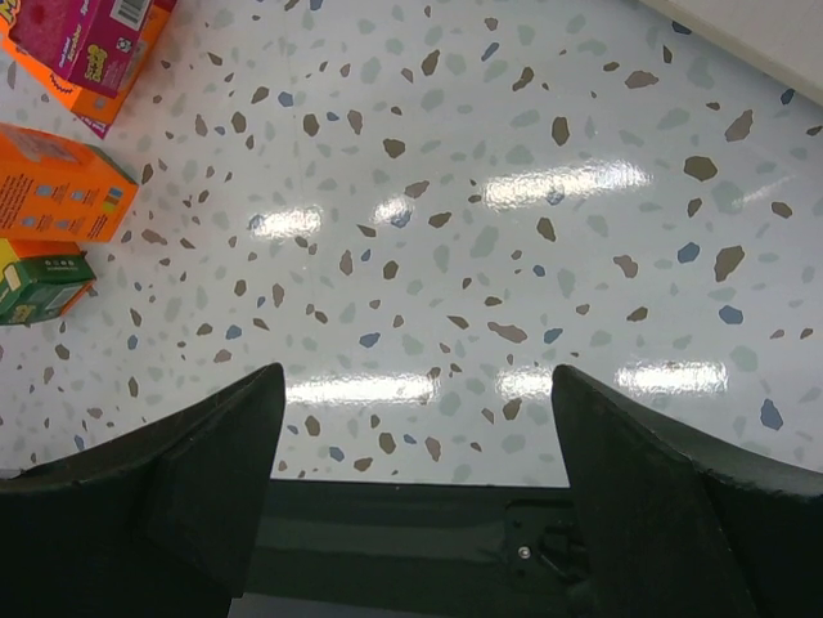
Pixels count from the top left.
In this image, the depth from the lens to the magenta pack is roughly 0.38 meters.
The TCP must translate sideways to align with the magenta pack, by 0.25 meters to the left.
